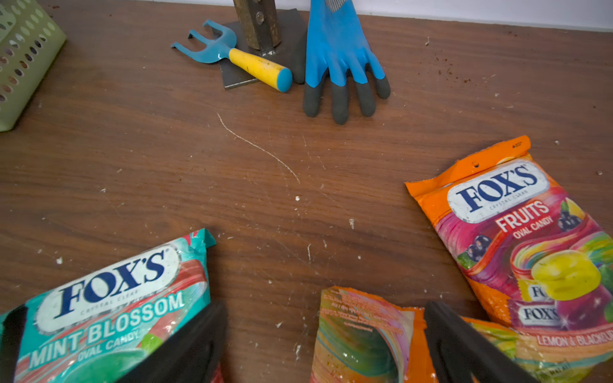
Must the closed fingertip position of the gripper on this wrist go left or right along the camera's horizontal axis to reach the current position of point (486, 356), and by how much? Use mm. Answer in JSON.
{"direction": "right", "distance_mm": 47}

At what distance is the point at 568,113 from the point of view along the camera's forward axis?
0.870 ft

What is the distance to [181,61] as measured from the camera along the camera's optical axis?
32.4 centimetres

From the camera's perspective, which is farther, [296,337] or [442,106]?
[442,106]

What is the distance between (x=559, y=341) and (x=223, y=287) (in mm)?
248

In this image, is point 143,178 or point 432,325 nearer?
point 432,325

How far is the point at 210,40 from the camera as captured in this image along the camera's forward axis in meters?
0.329

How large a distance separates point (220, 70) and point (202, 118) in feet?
0.294

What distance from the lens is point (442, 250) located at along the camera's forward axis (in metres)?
0.194

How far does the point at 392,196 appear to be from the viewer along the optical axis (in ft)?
0.717

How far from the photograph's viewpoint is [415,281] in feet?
0.598

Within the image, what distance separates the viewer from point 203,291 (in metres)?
0.163

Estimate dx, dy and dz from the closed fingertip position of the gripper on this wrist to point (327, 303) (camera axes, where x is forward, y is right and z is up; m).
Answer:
(0.070, 0.008, -0.029)

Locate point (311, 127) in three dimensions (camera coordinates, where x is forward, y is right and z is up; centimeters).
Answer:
(26.1, -0.6, 7.4)

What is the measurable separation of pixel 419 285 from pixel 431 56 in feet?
1.010

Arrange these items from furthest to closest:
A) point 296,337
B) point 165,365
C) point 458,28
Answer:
1. point 458,28
2. point 296,337
3. point 165,365

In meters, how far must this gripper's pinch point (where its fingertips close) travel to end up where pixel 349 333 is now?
0.072

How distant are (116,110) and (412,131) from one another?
0.379 meters

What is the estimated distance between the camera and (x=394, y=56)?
320mm

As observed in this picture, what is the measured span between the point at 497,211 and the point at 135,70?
0.482 m

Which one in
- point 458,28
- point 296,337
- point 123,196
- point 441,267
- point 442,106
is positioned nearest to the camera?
point 296,337

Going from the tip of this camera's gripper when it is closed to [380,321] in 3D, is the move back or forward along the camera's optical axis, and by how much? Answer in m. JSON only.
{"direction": "forward", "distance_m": 0.059}

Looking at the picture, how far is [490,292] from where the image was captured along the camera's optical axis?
16.2 centimetres

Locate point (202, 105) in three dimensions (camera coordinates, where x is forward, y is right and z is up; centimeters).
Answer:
(28.1, -15.0, 10.8)

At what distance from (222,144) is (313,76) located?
0.133m

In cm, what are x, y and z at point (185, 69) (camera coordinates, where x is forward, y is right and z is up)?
(31.5, -19.2, 16.9)

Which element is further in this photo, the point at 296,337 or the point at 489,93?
the point at 489,93
